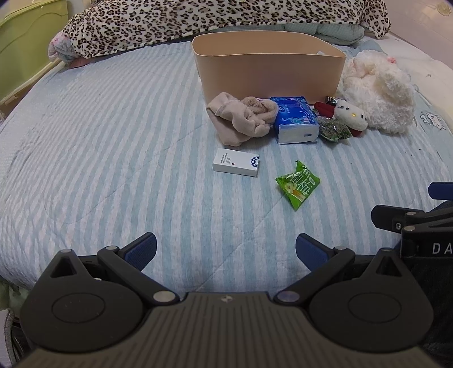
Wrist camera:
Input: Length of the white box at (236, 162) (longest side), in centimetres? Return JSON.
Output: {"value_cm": 5.9}
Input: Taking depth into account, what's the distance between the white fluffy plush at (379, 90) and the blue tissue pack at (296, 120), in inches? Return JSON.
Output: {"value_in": 8.1}
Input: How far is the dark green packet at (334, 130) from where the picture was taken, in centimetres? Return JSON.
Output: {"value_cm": 29.7}
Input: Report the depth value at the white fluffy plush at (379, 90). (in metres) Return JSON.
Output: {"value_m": 0.297}
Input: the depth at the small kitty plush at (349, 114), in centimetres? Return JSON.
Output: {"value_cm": 30.5}
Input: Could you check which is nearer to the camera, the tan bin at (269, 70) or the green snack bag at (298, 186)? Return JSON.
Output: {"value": "green snack bag"}
